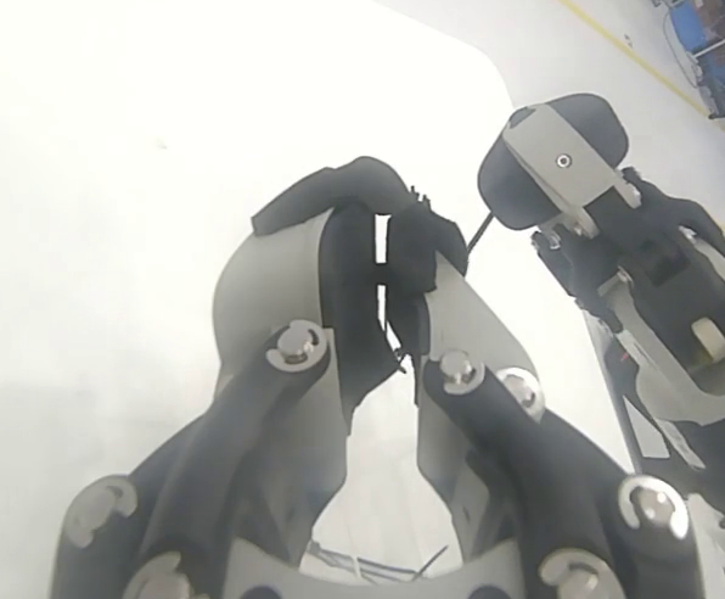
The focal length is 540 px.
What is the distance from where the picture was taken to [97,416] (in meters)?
0.255

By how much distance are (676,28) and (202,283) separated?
659.7 centimetres

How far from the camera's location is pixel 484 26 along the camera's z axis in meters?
2.168

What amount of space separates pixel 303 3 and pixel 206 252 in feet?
0.815

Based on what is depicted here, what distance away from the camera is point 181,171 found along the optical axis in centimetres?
31.2

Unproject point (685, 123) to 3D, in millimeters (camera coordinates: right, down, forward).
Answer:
(2736, -1503, 4278)

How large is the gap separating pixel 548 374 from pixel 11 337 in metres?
0.444

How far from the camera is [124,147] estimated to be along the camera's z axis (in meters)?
0.291

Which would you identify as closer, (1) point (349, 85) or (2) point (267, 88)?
(2) point (267, 88)

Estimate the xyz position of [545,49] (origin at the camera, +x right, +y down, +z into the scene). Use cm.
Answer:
(95.0, -130.1, 259.9)

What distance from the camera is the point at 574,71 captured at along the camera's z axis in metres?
2.800

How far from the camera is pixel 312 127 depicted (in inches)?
15.53

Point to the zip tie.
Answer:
[478, 223]

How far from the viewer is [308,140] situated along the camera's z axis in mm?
390

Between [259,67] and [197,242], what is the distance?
150 mm

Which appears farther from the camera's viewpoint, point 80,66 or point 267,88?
point 267,88

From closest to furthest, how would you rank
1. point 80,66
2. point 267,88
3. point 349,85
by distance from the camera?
1. point 80,66
2. point 267,88
3. point 349,85

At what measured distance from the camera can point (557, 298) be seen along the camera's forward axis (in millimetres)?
587
